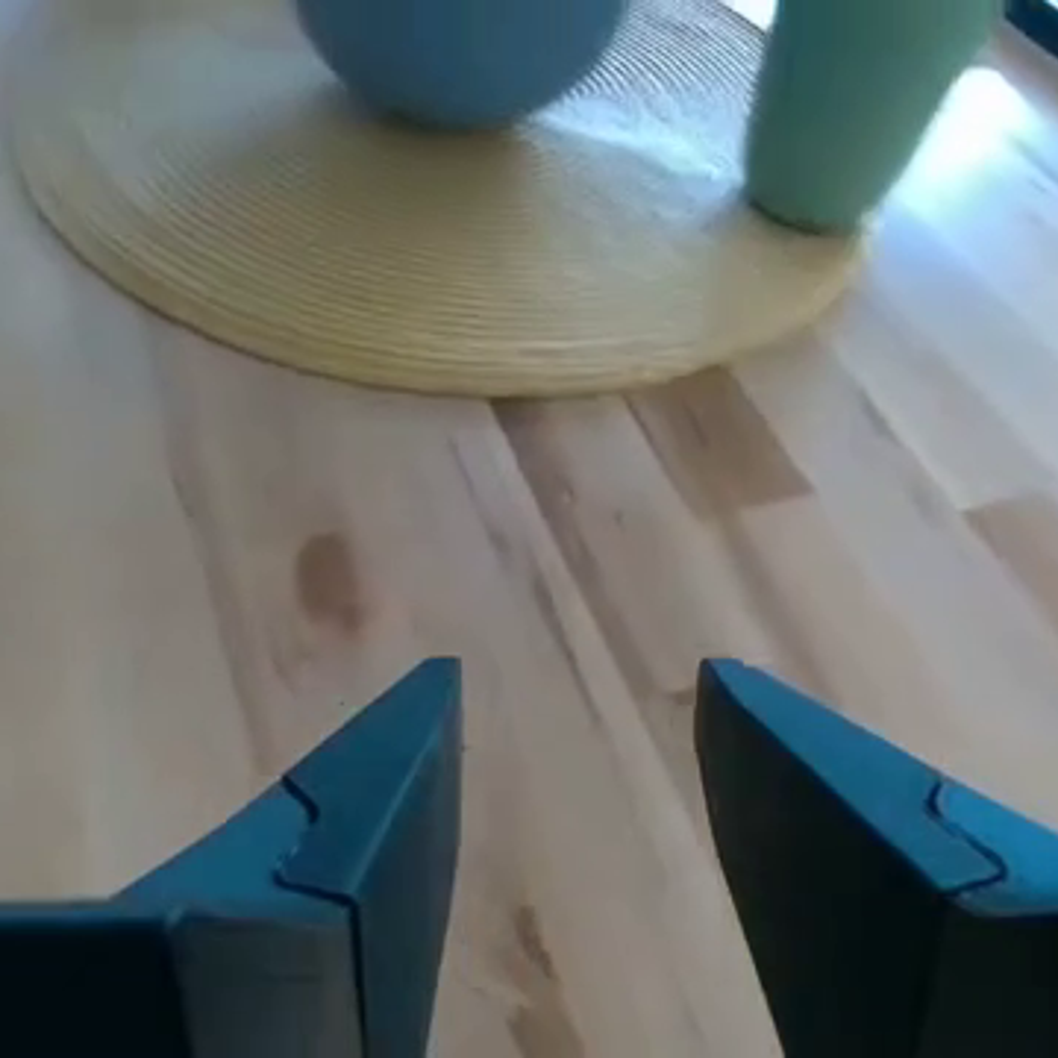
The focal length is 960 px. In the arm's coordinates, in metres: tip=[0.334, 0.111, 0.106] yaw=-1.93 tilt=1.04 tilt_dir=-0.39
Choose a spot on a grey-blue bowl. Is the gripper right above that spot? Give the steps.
Grey-blue bowl: pixel (456, 63)
Spot straight below the gripper: (516, 968)
Gap right in the picture ≈ -0.024 m
Gap up in the picture ≈ 0.287 m
Picture right, in the arm's axes = (cos(yaw), sin(yaw)) = (cos(-1.93), sin(-1.93)) = (-0.352, -0.936)
Picture up, in the arm's axes = (-sin(yaw), cos(yaw)) = (0.936, -0.352)
Move = gap right · picture right + gap up · picture up = -0.024 · (-0.352, -0.936) + 0.287 · (0.936, -0.352) = (0.277, -0.079) m
Target = tip + move = (0.334, 0.111) + (0.277, -0.079) = (0.611, 0.032) m
Length of the move = √(0.277² + (-0.079)²) = 0.288 m
Lined up (within 0.02 m)? 0.288 ≥ 0.02, so no
